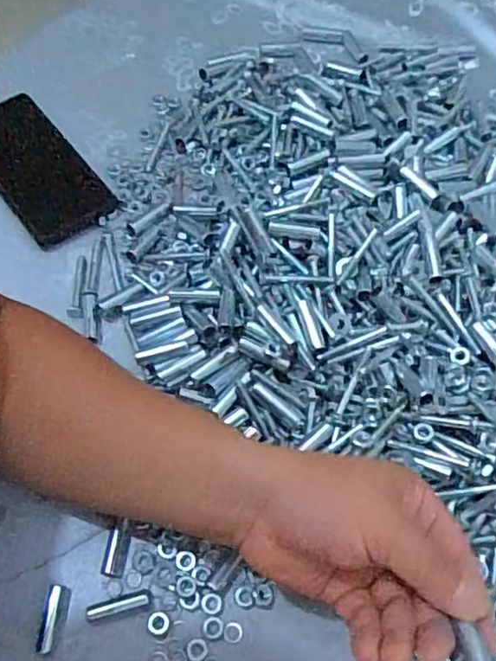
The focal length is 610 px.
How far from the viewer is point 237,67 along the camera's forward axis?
59.1 cm

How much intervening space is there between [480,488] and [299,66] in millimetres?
426

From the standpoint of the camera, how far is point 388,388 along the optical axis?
42.1cm

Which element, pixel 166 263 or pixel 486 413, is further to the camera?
pixel 166 263

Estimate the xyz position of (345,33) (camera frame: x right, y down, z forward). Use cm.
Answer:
(9.8, -29.8, 63.9)

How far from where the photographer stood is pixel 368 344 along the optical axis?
433 mm

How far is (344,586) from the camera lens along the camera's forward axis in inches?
12.53

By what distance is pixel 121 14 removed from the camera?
0.663 m

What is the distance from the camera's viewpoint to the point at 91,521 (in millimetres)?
398

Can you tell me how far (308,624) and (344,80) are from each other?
470 mm

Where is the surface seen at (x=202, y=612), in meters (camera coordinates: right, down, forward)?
(-0.028, 0.176, 0.374)

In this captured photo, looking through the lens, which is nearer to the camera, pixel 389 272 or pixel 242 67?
pixel 389 272

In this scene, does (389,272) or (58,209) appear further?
(58,209)

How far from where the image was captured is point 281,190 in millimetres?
517

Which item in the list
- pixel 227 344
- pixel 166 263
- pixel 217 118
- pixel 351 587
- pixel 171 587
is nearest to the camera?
pixel 351 587

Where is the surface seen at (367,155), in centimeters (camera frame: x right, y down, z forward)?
(10.0, -14.6, 52.5)

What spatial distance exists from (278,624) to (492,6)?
656 millimetres

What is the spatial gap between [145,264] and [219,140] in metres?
0.138

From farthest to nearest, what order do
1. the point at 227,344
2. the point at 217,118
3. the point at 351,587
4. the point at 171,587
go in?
the point at 217,118
the point at 227,344
the point at 171,587
the point at 351,587

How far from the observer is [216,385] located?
42.6cm

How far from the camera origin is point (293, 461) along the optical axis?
1.001ft

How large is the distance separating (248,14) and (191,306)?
14.17 inches

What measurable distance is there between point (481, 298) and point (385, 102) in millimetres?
218
